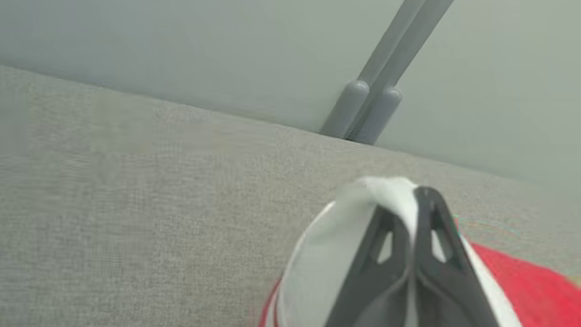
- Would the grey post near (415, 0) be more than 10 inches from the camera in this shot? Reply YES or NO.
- YES.
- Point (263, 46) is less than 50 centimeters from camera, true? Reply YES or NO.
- NO.
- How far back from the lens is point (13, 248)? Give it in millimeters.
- 281 millimeters, roughly.
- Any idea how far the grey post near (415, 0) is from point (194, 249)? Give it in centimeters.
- Somewhere around 49.2 centimeters.
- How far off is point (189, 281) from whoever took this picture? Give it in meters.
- 0.297 meters or so.
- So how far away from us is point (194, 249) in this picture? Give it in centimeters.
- 31.3 centimeters.
